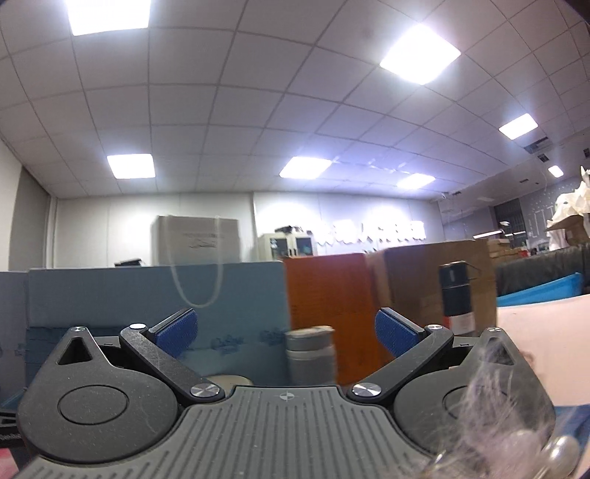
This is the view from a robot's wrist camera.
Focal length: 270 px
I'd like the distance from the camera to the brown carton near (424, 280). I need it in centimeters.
55.9 cm, roughly.
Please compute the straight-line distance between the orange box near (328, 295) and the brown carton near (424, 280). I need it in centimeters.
Just about 22.4 cm.
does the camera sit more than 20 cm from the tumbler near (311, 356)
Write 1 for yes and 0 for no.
1
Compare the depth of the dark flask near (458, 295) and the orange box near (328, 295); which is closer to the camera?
The dark flask is the nearer one.
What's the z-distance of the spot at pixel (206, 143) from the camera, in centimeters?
286.9 cm from the camera.
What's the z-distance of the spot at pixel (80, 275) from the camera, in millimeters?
Estimated at 343 mm.
